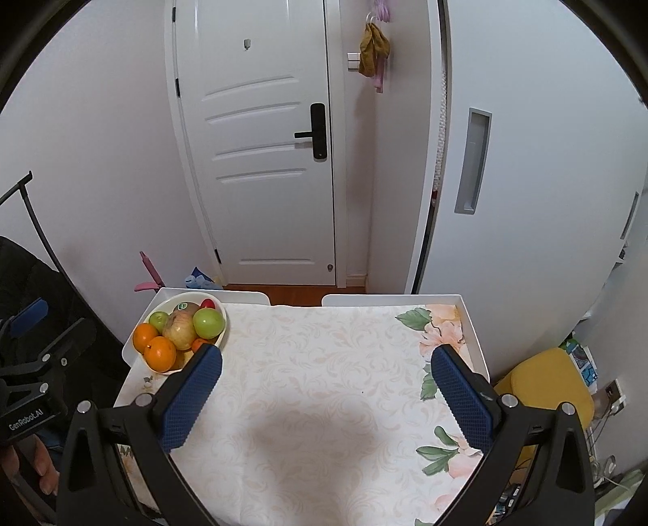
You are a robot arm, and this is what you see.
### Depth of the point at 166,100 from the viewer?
~82.1 centimeters

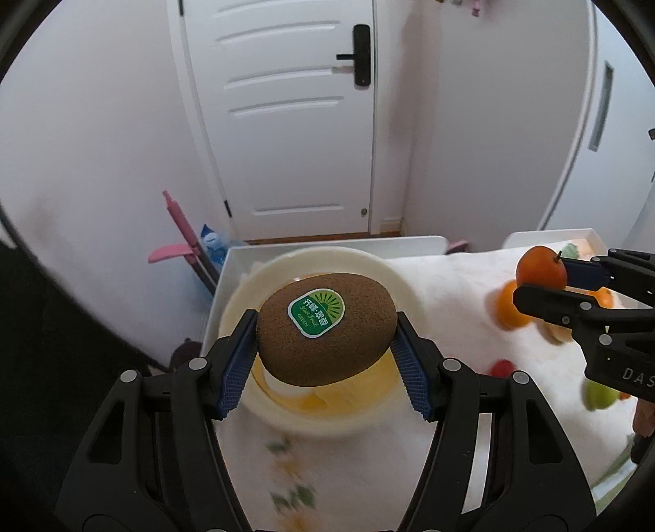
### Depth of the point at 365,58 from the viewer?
~75.4 centimeters

